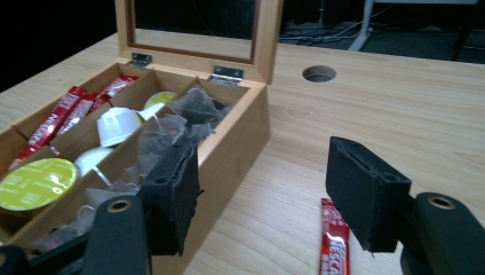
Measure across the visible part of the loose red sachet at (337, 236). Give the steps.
Real size: about 2.1 cm
Edge pixels: (320, 236), (349, 236)
Size in the image = 349 - 320 = 29 px
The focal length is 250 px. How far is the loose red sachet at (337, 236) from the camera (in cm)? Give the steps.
Distance = focal length * real size / size in the image = 250 * 2.1 / 29 = 18.1 cm
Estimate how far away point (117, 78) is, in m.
0.336
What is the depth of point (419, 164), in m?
0.243
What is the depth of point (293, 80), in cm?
37.6
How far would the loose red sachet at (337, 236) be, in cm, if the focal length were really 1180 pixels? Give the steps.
Distance = focal length * real size / size in the image = 1180 * 2.1 / 29 = 85.4 cm
